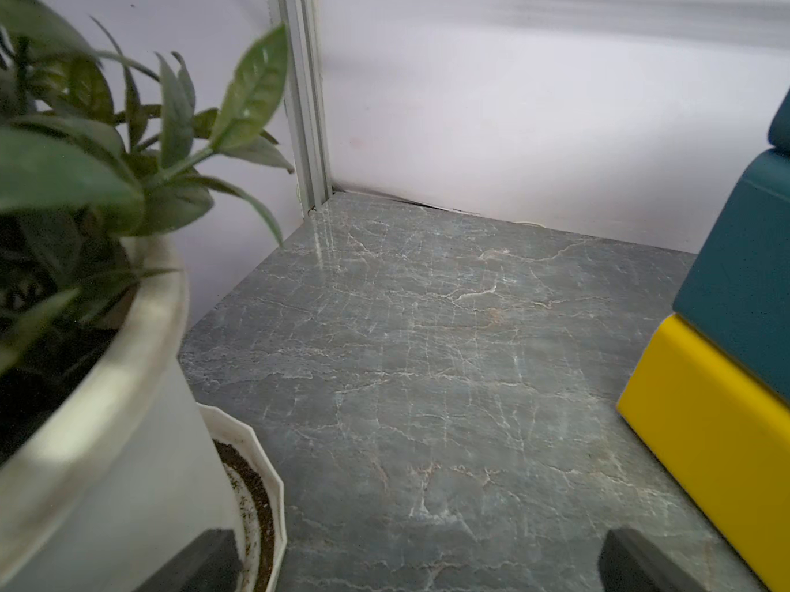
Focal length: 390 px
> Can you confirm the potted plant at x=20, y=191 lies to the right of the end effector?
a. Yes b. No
b.
